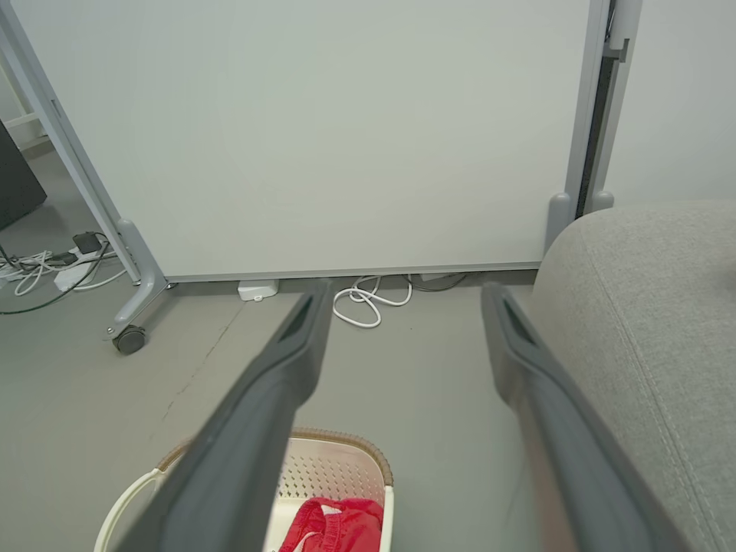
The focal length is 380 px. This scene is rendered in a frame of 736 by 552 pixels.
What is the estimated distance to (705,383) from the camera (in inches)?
8.35

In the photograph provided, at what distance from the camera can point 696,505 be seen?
0.578 ft

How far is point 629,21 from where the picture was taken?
49.7 cm

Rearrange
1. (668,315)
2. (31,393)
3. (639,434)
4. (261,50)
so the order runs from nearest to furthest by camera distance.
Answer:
(639,434), (668,315), (261,50), (31,393)

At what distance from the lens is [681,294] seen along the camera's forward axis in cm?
27.1

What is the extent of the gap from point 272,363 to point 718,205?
0.518m

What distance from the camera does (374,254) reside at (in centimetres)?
83.2

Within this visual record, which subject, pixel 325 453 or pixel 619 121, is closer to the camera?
pixel 325 453

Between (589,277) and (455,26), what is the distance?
44.5 cm

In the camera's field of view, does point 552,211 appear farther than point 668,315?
Yes

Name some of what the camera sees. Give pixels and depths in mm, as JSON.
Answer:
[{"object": "grey seat", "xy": [689, 322], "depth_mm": 248}]

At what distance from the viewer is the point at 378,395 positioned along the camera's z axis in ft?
2.192

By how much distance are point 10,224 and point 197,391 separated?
1609 millimetres

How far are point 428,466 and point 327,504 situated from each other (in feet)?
0.521

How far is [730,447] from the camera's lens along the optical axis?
0.181 meters

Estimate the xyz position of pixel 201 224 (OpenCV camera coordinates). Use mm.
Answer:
(-365, -114, 857)

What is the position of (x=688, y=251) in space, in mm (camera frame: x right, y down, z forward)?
(292, -22, 305)

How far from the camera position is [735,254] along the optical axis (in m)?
0.283
